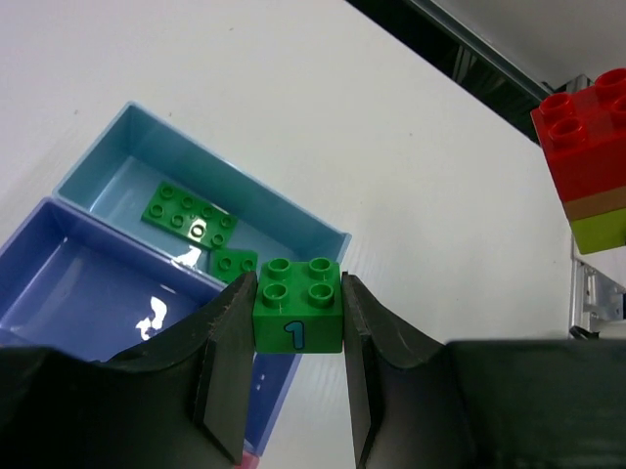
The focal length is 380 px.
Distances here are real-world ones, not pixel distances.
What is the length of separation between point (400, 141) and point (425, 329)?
0.662ft

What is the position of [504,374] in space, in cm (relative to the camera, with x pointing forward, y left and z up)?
(3.2, -1.6, -1.2)

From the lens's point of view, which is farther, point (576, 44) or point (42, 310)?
point (576, 44)

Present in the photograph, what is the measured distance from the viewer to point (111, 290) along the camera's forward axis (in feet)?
0.847

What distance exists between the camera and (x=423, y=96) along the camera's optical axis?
45.7 cm

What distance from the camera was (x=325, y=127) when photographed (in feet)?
1.247

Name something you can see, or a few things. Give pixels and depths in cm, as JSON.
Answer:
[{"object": "periwinkle bin", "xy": [88, 282], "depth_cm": 25.3}, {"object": "green lego", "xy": [297, 316], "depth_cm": 12.9}, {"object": "flat green plate", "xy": [189, 214], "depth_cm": 28.5}]

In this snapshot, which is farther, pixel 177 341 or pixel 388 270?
pixel 388 270

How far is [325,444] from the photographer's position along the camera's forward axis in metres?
0.299

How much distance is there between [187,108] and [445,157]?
0.943ft

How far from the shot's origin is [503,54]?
65.2 centimetres

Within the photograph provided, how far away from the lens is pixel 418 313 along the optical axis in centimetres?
37.0

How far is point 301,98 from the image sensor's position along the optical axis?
377mm

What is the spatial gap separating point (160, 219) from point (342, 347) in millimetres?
192

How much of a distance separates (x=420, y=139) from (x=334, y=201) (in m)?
0.147

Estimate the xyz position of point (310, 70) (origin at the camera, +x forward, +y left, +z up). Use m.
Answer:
(0.391, 0.006, 0.168)

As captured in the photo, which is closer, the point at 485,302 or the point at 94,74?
the point at 94,74

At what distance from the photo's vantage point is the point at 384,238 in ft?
1.233
